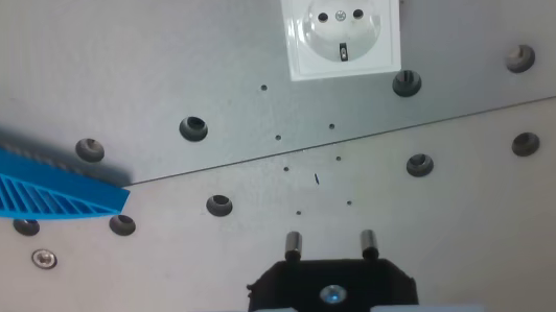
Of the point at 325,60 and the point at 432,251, the point at 432,251 is lower.
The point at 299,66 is 5 cm above the tabletop.
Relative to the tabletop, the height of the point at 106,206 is 3 cm.
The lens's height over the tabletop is 37 cm.
